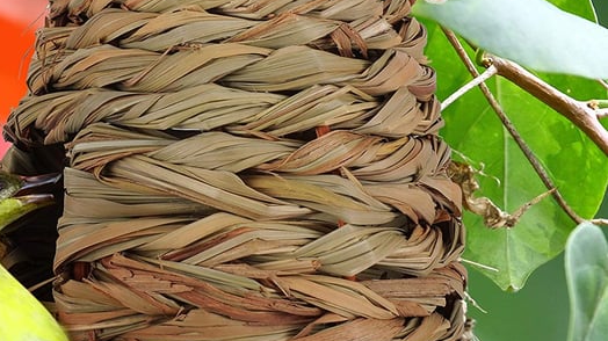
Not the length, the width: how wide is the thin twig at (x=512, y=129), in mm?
~2 millimeters
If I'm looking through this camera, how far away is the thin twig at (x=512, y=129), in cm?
~35.0 centimeters
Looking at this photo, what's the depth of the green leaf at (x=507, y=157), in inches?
~15.6 inches
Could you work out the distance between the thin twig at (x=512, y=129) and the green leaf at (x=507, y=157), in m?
~0.046 meters
